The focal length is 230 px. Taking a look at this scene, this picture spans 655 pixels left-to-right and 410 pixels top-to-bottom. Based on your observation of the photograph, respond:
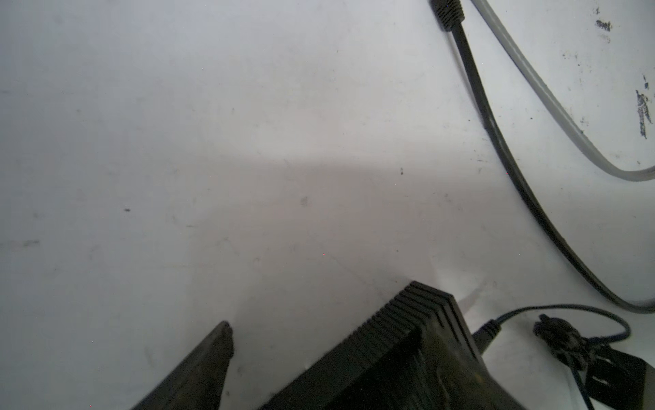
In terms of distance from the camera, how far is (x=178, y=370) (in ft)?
0.230

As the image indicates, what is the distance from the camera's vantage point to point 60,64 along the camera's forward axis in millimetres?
91

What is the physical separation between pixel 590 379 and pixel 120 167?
0.988 feet

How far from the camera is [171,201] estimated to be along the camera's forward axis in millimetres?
97

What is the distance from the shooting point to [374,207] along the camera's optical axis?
0.126 meters

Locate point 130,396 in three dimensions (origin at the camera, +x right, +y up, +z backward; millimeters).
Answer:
(-74, -70, -87)

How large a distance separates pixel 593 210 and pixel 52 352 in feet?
1.112

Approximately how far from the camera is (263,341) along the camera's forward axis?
10.3 centimetres

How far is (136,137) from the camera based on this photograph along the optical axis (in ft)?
0.314

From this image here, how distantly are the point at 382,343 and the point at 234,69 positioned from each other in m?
0.137

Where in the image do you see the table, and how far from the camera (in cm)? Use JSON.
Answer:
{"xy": [177, 141], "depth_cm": 10.0}

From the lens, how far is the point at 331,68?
12.7 centimetres

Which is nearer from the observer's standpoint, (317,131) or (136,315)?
(136,315)

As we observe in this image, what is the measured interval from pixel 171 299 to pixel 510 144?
223mm

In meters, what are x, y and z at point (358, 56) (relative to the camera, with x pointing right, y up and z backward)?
(0.018, 0.077, -0.133)

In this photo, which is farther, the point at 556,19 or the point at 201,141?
the point at 556,19

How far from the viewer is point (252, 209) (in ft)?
0.350

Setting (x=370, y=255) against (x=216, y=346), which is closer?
(x=216, y=346)
